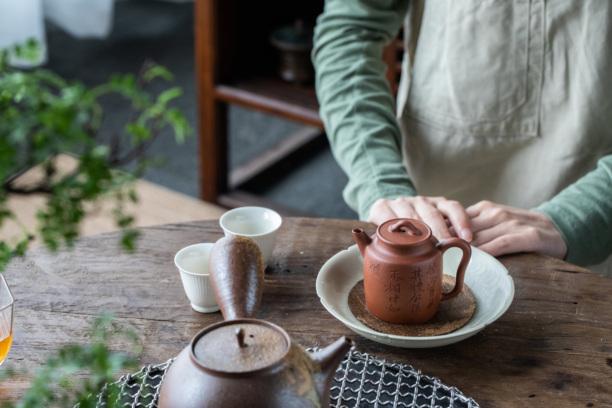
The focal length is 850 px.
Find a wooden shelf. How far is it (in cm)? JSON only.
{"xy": [273, 98], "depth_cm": 168.6}
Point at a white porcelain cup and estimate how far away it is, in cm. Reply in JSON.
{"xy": [197, 276], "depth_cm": 79.2}
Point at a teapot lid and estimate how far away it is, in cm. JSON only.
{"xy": [240, 345], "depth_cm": 61.9}
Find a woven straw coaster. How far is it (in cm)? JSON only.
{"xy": [429, 327], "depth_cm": 77.8}
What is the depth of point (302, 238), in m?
0.94
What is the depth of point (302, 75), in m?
1.74
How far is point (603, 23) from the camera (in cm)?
100.4
